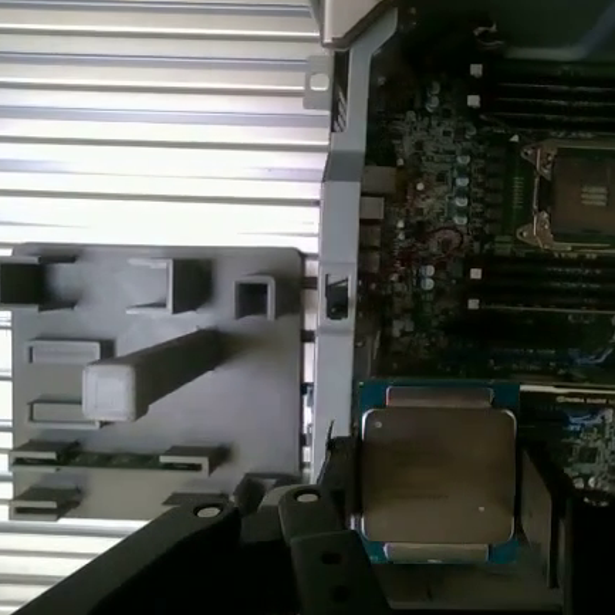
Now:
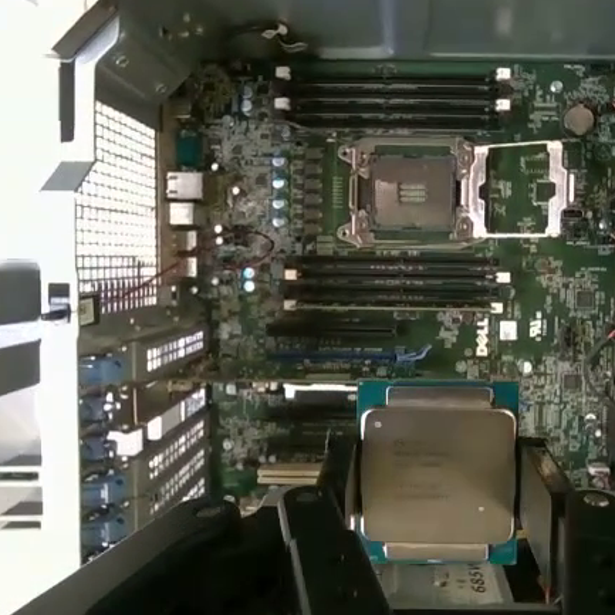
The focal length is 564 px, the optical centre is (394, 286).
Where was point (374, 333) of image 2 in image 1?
[546, 335]
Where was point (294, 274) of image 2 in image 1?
[479, 273]
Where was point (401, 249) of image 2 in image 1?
[579, 252]
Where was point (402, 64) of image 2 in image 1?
[589, 67]
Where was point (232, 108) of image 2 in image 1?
[415, 104]
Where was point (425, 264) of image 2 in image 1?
[602, 268]
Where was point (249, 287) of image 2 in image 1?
[428, 285]
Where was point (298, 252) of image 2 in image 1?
[476, 251]
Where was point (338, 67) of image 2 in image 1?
[525, 67]
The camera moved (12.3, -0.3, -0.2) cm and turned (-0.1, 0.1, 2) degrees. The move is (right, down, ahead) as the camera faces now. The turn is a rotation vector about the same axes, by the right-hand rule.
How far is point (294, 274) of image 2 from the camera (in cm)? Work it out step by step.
In image 1: (479, 273)
Lens distortion: small
Corrected for the turn = (479, 273) rotated by (0.1, -0.1, -2) degrees = (477, 269)
Disparity in x = 477 - 294 = 183 px
Pixels from centre = 477 - 394 = 83 px
Depth = (focal length · move right - pixels from centre · move ahead) / disparity = (564 · 12.3 - 83 · (-0.2)) / 183 = (6937.2 - (-16.6)) / 183 = 6953.8 / 183 = 38.0 cm
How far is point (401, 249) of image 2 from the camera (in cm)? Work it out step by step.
In image 1: (579, 252)
Lens distortion: small
Corrected for the turn = (579, 252) rotated by (0.1, -0.1, -2) degrees = (577, 245)
Disparity in x = 577 - 401 = 176 px
Pixels from centre = 577 - 394 = 183 px
Depth = (focal length · move right - pixels from centre · move ahead) / disparity = (564 · 12.3 - 183 · (-0.2)) / 176 = (6937.2 - (-36.6)) / 176 = 6973.8 / 176 = 39.6 cm
